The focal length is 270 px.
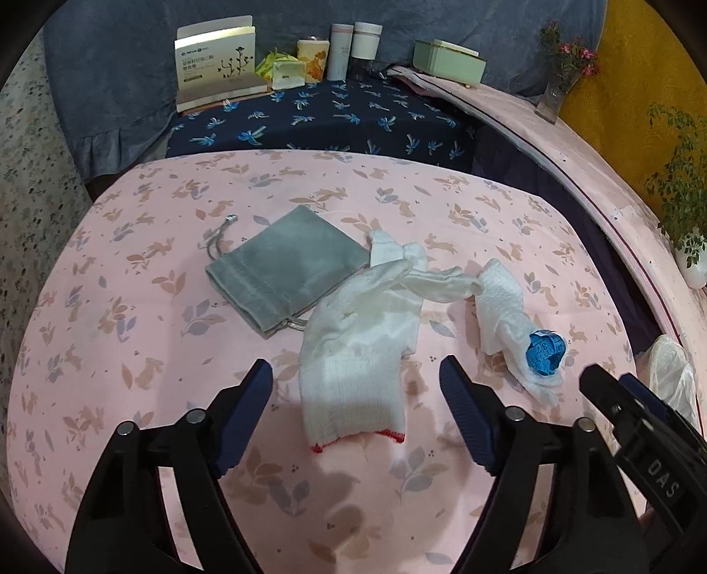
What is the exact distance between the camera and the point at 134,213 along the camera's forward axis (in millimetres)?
215

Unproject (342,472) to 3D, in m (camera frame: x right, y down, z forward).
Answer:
(-0.006, 0.099, 0.121)

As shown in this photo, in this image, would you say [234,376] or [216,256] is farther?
[216,256]

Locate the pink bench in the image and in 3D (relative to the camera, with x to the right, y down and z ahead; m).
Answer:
(486,212), at (0.145, -0.081, 0.266)

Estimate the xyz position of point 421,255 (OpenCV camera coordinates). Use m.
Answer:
(0.054, -0.025, 0.214)

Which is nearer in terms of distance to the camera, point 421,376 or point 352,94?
point 421,376

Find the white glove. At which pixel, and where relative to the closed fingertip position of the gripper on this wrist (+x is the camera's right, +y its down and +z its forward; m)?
(354, 345), offset (0.000, 0.000, 0.029)

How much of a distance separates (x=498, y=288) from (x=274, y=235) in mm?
171

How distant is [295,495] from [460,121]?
0.750 metres

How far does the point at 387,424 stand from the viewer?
131mm

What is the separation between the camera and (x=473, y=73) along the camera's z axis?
0.561 m

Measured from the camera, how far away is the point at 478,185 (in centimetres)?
29.8

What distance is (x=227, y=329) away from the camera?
0.157m

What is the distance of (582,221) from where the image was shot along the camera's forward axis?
1.422 ft

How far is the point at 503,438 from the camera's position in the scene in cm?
6.2

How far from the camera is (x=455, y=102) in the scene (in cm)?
52.1

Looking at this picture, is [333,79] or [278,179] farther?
[333,79]

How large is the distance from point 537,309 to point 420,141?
0.499 meters

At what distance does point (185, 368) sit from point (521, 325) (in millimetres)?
220
